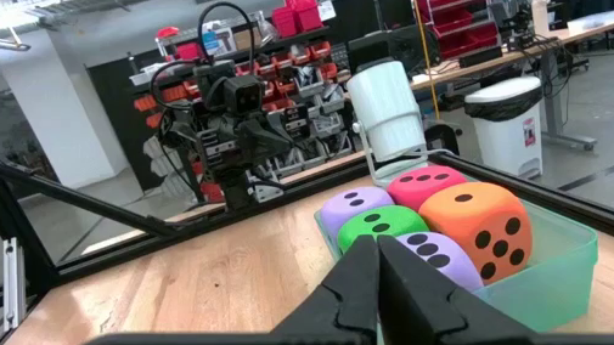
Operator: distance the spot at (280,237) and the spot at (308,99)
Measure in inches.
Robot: 73.7 in
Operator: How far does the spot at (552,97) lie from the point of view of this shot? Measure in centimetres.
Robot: 255.1 cm
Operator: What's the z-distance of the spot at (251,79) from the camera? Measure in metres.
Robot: 0.588 m
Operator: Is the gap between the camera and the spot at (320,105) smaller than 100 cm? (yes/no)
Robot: no
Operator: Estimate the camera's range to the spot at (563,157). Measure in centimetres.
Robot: 237.9 cm
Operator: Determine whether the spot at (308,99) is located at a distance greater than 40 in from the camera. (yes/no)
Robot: yes
